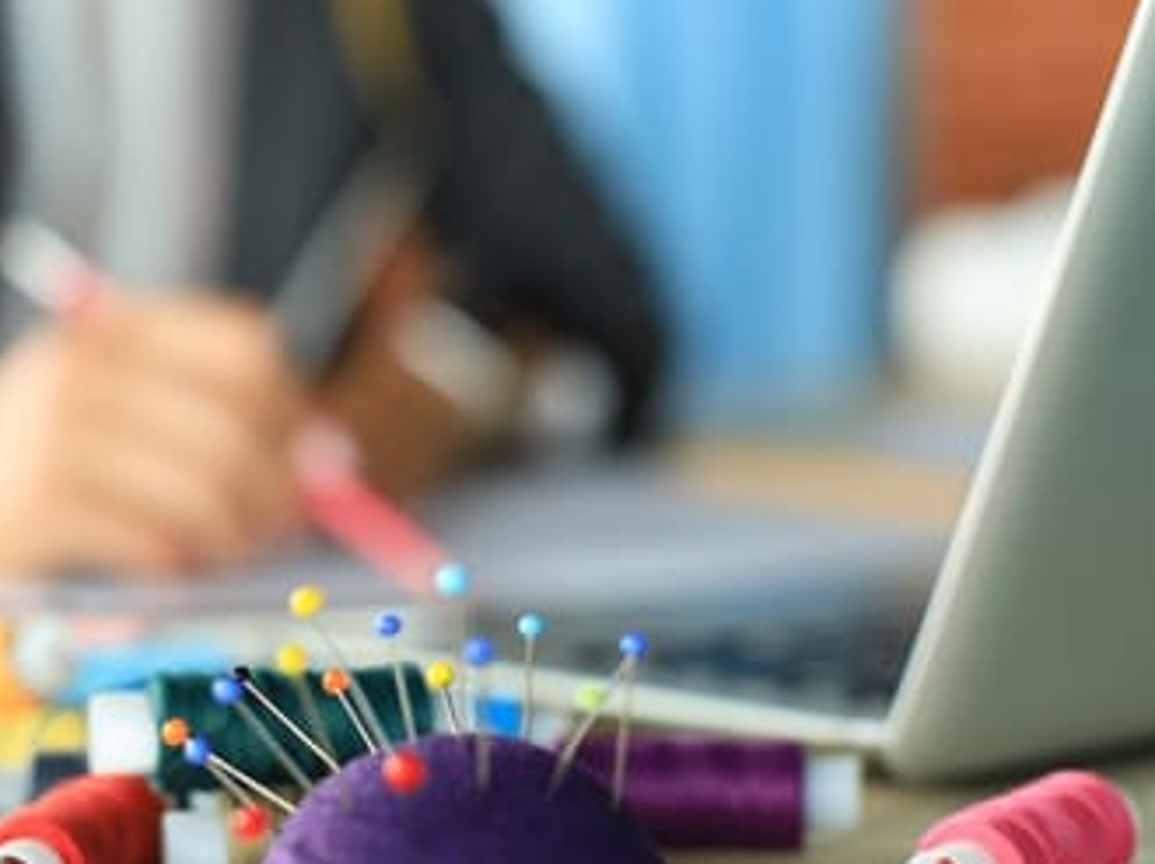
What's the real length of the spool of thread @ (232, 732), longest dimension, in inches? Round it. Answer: 2
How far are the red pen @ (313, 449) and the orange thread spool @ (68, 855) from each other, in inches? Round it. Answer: 23
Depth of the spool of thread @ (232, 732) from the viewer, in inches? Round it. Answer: 23
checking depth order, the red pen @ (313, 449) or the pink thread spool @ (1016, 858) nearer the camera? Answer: pink thread spool
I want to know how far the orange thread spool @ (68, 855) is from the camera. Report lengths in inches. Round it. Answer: 22
